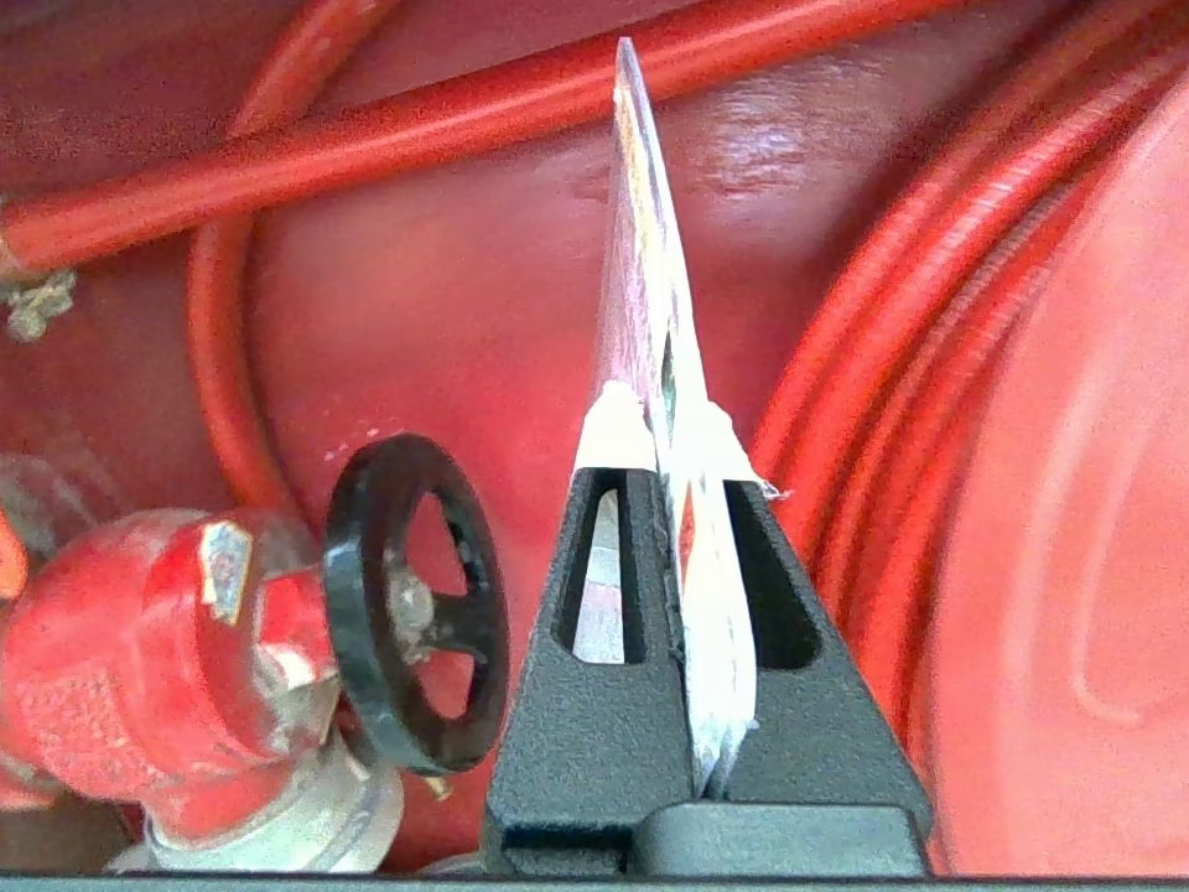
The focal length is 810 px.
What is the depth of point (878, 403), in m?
0.24
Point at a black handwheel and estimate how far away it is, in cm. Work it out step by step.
Pixel: (400, 472)
Edges: (385, 439), (446, 773)
Apparent size = sqrt((446 - 385)^2 + (773 - 439)^2) = 340 px
Physical size: about 10.2 cm
Distance from the camera = focal length * physical size / apparent size = 810 * 10.2 / 340 = 24.3 cm
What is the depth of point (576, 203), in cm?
30.3
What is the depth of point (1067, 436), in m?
0.20
